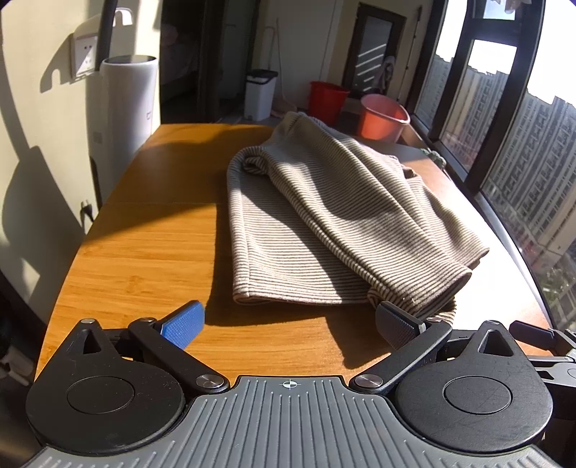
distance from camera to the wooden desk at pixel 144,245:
23.2cm
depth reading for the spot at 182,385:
6.3cm
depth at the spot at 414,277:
20.1cm
